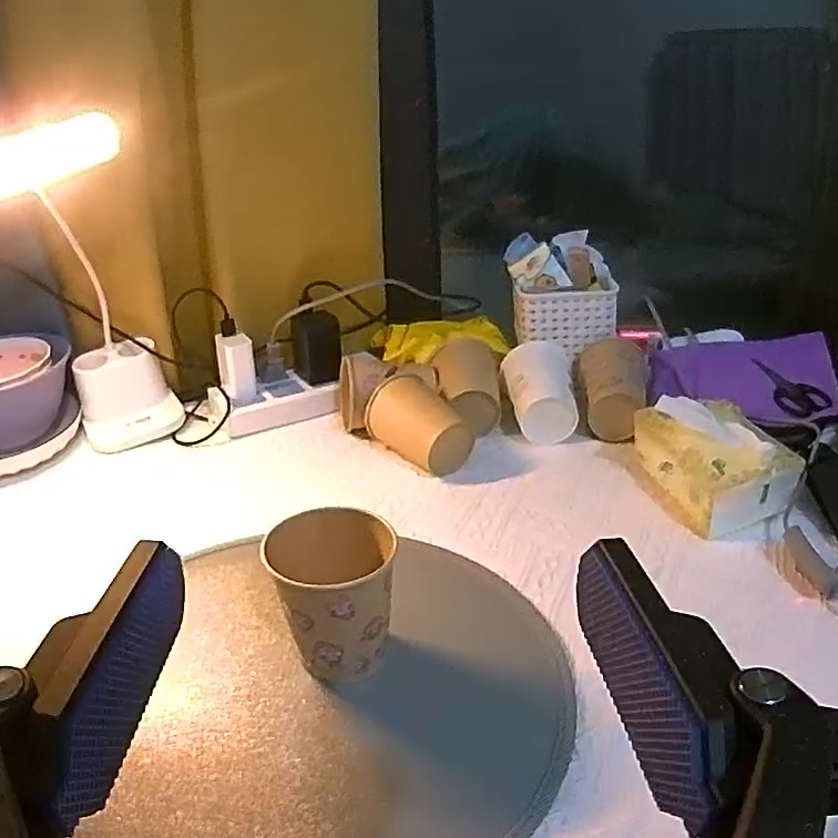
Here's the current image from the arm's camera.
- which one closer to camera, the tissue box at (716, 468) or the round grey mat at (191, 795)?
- the round grey mat
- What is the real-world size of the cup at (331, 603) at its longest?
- 99 mm
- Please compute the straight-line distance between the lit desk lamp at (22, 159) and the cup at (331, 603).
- 402 mm
